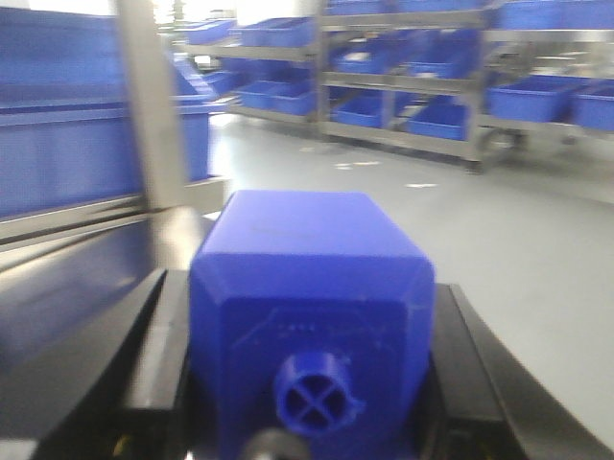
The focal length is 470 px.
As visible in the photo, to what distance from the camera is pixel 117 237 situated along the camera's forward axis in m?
0.779

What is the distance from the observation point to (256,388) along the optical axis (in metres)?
0.081

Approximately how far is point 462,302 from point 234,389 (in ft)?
0.198

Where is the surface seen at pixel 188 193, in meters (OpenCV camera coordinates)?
(-0.214, -0.031, 0.944)

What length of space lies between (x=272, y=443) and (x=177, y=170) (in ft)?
2.556

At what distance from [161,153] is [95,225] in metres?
0.171

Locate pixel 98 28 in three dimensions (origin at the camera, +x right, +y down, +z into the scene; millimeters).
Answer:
(-427, -391, 1030)

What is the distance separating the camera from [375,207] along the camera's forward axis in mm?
111

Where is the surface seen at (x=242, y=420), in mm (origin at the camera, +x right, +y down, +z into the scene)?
(-9, 37, 82)

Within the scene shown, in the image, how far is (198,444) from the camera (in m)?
0.086

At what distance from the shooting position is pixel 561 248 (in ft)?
6.946

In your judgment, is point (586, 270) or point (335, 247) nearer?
point (335, 247)

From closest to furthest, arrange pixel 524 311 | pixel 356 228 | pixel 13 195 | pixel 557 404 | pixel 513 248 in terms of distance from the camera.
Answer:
1. pixel 557 404
2. pixel 356 228
3. pixel 13 195
4. pixel 524 311
5. pixel 513 248

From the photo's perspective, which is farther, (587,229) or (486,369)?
(587,229)

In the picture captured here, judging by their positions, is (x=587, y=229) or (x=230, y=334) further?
(x=587, y=229)

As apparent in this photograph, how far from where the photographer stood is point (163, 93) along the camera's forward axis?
77.3 cm

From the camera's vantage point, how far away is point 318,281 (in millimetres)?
79

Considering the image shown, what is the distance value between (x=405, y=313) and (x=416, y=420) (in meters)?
0.022

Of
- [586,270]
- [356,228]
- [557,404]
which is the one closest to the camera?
[557,404]

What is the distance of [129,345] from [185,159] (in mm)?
877

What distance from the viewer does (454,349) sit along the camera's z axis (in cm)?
8.7

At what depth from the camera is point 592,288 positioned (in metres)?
1.823

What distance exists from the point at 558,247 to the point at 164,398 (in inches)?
93.70
